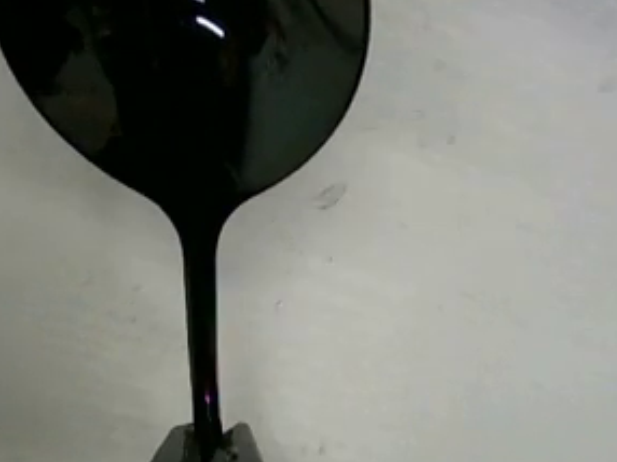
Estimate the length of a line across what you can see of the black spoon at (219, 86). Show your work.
True size ≈ 4.3 cm
Edges: (85, 154), (371, 11)
Size in pixels = √((371 − 85)² + (154 − 11)²) = 320 px
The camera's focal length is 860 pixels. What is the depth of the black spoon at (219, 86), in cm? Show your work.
Depth = focal length × true size / size in pixels = 860 × 4.3 / 320 = 11.6 cm
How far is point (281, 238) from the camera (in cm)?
16.8
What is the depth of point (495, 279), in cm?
17.2
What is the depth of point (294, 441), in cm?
20.7
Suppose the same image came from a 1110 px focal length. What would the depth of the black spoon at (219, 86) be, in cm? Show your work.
Depth = focal length × true size / size in pixels = 1110 × 4.3 / 320 = 14.9 cm
